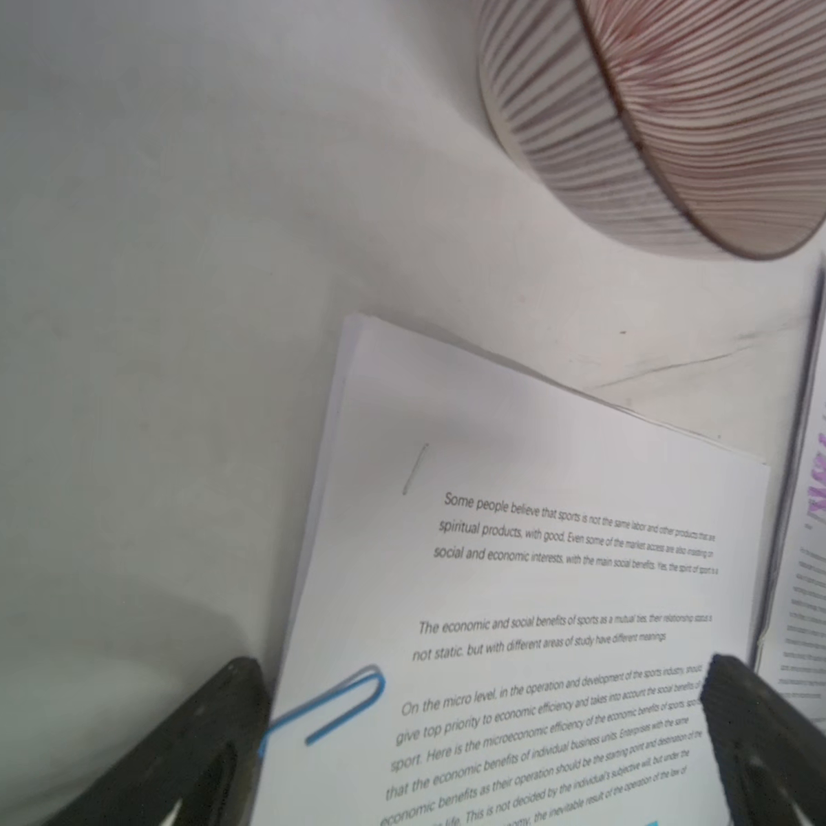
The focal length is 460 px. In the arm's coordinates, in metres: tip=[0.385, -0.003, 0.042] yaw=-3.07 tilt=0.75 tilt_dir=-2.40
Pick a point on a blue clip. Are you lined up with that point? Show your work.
Blue clip: pixel (330, 707)
Going straight down, the gripper lands at: (408, 625)
Offset right in the picture ≈ -0.020 m
Offset up in the picture ≈ -0.013 m
Picture right, in the arm's axes = (cos(yaw), sin(yaw)) = (cos(-3.07), sin(-3.07)) = (-0.997, -0.072)
Picture up, in the arm's axes = (-sin(yaw), cos(yaw)) = (0.072, -0.997)
Move = offset right × picture right + offset up × picture up = -0.020 × (-0.997, -0.072) + (-0.013) × (0.072, -0.997) = (0.019, 0.014) m
Goal = tip + move = (0.385, -0.003) + (0.019, 0.014) = (0.404, 0.011) m
Distance to move = √(0.019² + 0.014²) = 0.024 m
Lined up (within 0.02 m)? 0.024 ≥ 0.02, so no
